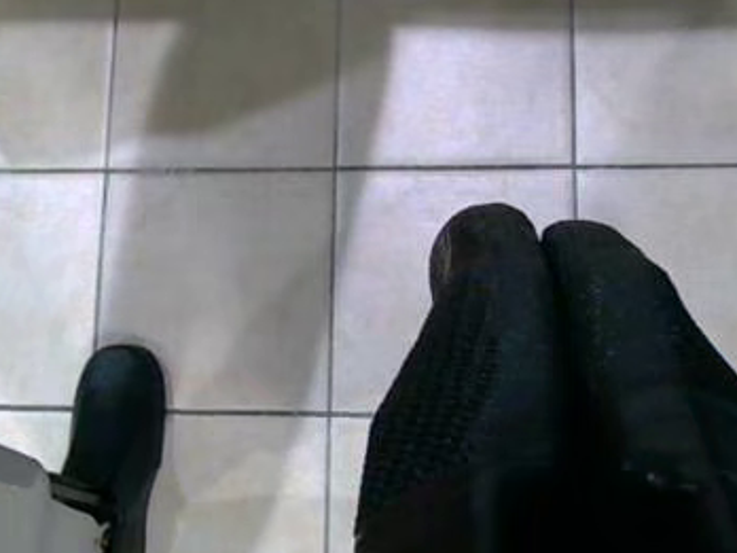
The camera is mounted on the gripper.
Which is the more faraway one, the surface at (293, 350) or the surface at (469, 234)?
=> The surface at (293, 350) sits farther back.
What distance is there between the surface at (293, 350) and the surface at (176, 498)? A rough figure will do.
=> roughly 145 mm
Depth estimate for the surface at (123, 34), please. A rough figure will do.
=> Somewhere near 711 mm.
